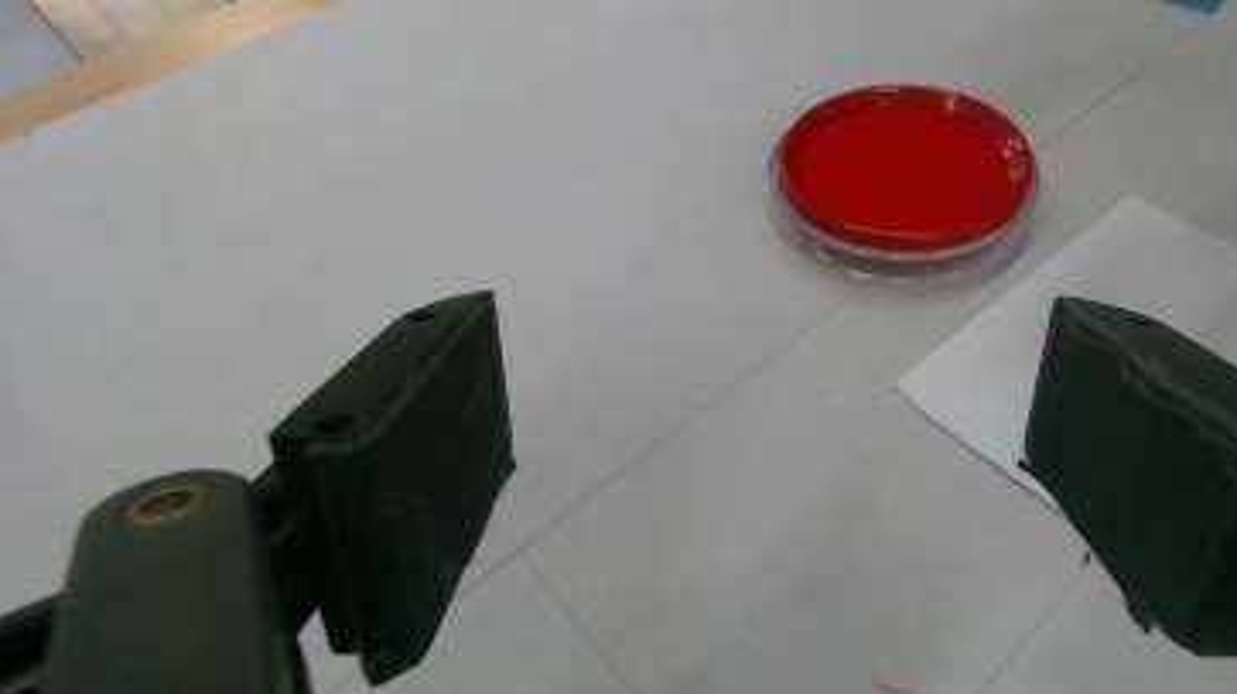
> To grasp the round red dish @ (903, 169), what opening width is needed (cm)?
7.5
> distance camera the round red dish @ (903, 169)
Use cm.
22.4
